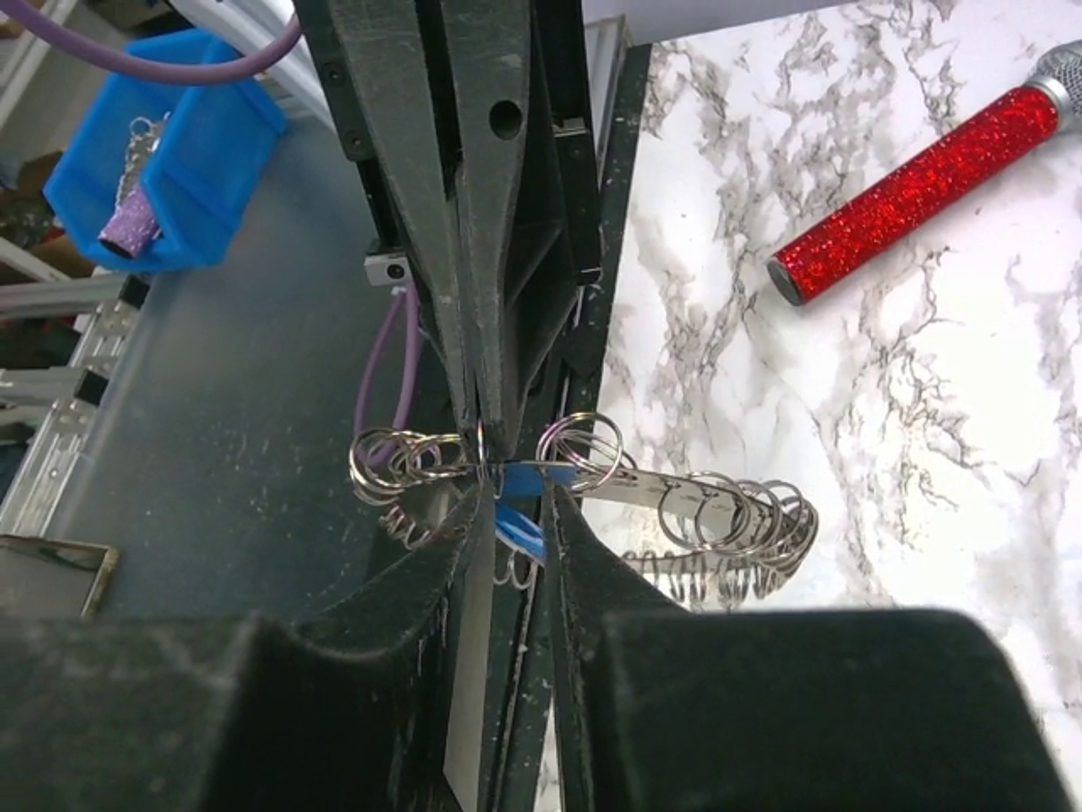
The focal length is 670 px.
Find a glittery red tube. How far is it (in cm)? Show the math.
Location: (1020, 119)
Edges: (898, 169), (930, 217)
Span in pixels = √((930 − 898)² + (217 − 169)²) = 58 px
True span ≈ 3.6 cm
Distance from the camera = focal length × true span ÷ span in pixels = 670 × 3.6 ÷ 58 = 41.6 cm
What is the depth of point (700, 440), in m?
0.43
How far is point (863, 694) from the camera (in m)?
0.03
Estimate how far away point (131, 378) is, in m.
0.68
